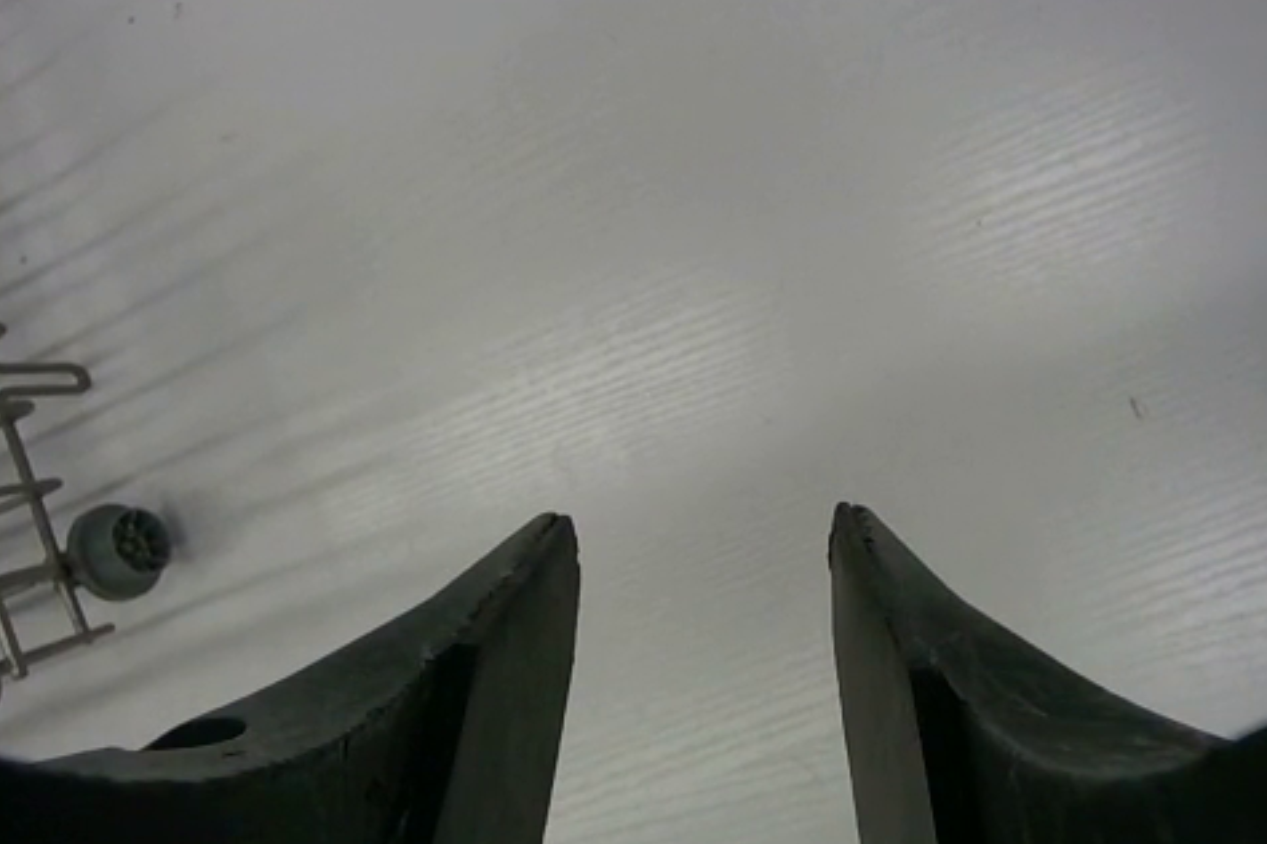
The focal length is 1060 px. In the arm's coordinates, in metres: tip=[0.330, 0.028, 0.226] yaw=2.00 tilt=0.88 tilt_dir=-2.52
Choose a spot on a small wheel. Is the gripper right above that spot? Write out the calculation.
Small wheel: pixel (121, 546)
Spot straight below the gripper: (863, 440)
Offset right in the image ≈ -0.259 m
Offset up in the image ≈ -0.038 m
Image right, in the arm's axes = (cos(yaw), sin(yaw)) = (cos(2.00), sin(2.00)) = (-0.416, 0.909)
Image up, in the arm's axes = (-sin(yaw), cos(yaw)) = (-0.909, -0.416)
Move = offset right × image right + offset up × image up = -0.259 × (-0.416, 0.909) + (-0.038) × (-0.909, -0.416) = (0.142, -0.220) m
New position = tip + move = (0.330, 0.028) + (0.142, -0.220) = (0.472, -0.192) m
Length of the move = √(0.142² + (-0.220)²) = 0.262 m
Lined up (within 0.02 m)? 0.262 ≥ 0.02, so no
